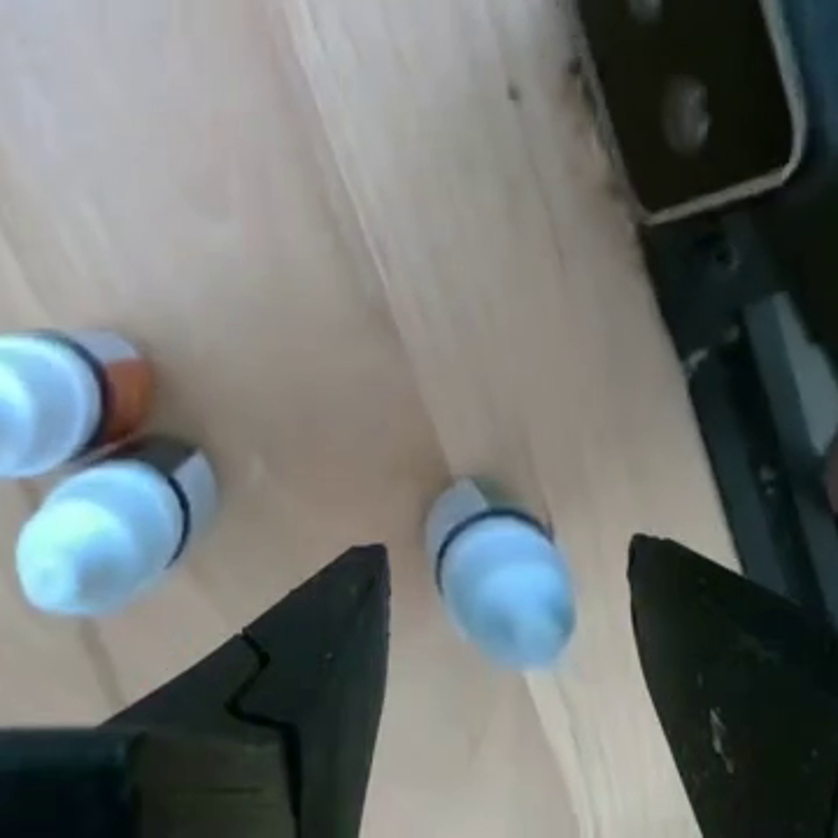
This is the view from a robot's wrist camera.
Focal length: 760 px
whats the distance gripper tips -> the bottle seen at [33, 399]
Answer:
about 65 mm
